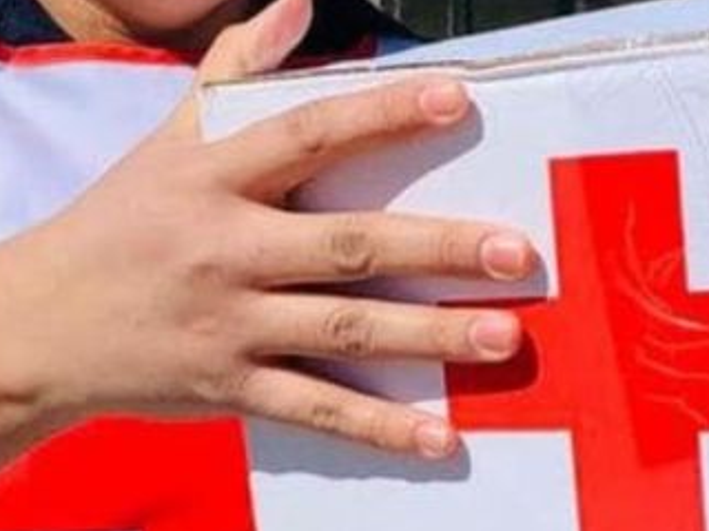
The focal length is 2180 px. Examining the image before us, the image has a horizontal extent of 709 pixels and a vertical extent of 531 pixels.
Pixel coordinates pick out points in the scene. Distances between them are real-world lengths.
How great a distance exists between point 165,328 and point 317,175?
77 millimetres

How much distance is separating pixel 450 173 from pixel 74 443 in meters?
0.36

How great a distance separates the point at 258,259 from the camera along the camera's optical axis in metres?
0.76

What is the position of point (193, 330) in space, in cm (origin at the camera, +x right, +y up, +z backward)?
(-6, -2, -78)

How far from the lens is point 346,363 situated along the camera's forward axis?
0.80m

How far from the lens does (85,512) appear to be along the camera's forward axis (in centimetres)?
107

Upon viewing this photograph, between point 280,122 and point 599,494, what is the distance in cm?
18

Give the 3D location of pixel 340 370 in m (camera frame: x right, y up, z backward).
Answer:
(-0.01, -0.04, -0.81)

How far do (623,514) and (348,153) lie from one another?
16 centimetres

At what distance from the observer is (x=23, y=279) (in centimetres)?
80

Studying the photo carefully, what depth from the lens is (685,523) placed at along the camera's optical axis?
77 cm

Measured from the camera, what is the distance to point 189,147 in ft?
2.58

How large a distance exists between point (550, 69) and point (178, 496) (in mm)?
403

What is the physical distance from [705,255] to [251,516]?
40 centimetres

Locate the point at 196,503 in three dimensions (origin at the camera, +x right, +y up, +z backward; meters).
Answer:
(-0.08, -0.12, -1.08)

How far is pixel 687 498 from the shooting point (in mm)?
770

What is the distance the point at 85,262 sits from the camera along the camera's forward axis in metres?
0.78

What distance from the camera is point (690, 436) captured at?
2.51 ft
